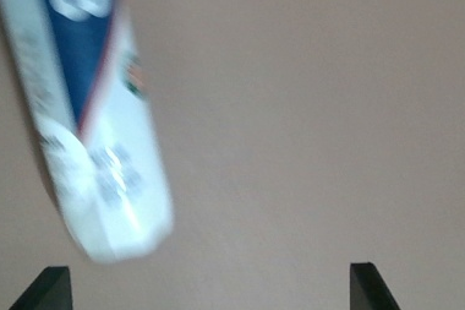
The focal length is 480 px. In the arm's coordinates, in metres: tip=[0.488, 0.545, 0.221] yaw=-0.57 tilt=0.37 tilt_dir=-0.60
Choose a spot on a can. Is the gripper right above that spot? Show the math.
Can: at (82, 121)
Spot straight below the gripper: (134, 158)
Offset right in the picture ≈ -0.032 m
Offset up in the picture ≈ 0.029 m
Picture right, in the arm's axes = (cos(yaw), sin(yaw)) = (cos(-0.57), sin(-0.57)) = (0.842, -0.540)
Picture up, in the arm's axes = (-sin(yaw), cos(yaw)) = (0.540, 0.842)
Move = offset right × picture right + offset up × picture up = -0.032 × (0.842, -0.540) + 0.029 × (0.540, 0.842) = (-0.011, 0.042) m
New position = tip + move = (0.488, 0.545) + (-0.011, 0.042) = (0.477, 0.587) m
Length of the move = √((-0.011)² + 0.042²) = 0.043 m
Lined up (within 0.02 m)? 0.043 ≥ 0.02, so no
